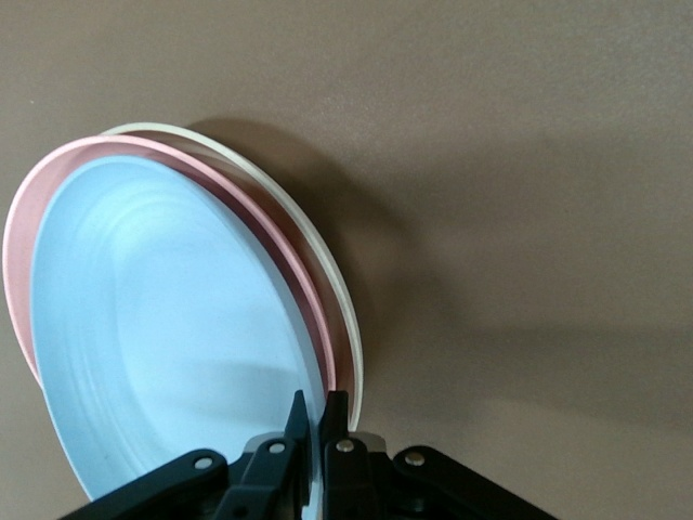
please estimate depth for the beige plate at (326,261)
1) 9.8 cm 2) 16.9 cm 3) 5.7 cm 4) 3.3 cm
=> 2
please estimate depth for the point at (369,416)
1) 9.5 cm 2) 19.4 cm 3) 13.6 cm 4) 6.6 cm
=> 2
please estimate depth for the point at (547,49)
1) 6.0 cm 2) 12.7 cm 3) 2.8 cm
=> 2
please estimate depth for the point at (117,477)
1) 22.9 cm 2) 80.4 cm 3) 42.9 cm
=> 1
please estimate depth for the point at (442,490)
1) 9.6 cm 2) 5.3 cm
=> 1
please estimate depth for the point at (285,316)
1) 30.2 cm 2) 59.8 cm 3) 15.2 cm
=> 3
